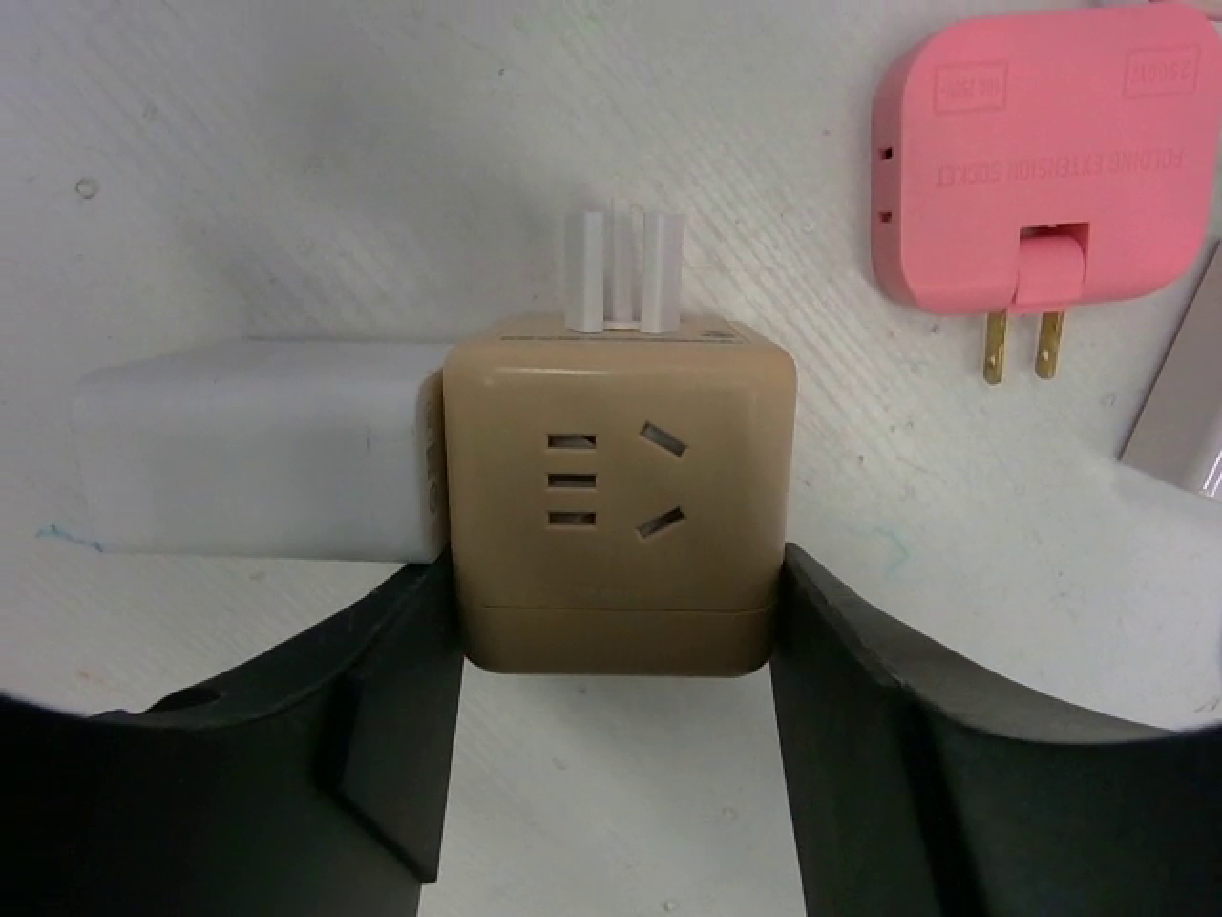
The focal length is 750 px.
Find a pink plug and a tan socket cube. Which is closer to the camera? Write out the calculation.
Pink plug: at (1045, 142), depth ≈ 14.6 cm
Tan socket cube: at (621, 457), depth ≈ 11.5 cm
Depths: 11.5 < 14.6
Answer: tan socket cube
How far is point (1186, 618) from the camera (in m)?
0.197
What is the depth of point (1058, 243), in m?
0.154
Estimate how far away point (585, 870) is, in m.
0.209
